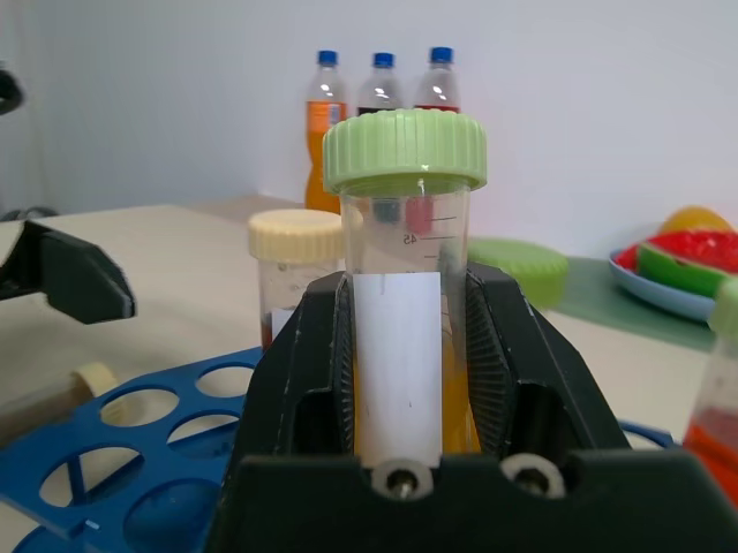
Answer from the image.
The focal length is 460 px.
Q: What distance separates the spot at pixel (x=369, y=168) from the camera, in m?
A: 0.077 m
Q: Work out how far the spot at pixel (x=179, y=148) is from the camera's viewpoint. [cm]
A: 100.2 cm
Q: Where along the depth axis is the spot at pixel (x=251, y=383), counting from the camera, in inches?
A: 2.7 in
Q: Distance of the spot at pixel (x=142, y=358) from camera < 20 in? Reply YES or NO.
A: YES
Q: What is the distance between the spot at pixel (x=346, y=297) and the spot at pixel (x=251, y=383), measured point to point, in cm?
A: 3.1 cm
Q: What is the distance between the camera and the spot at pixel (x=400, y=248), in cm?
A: 8.2 cm
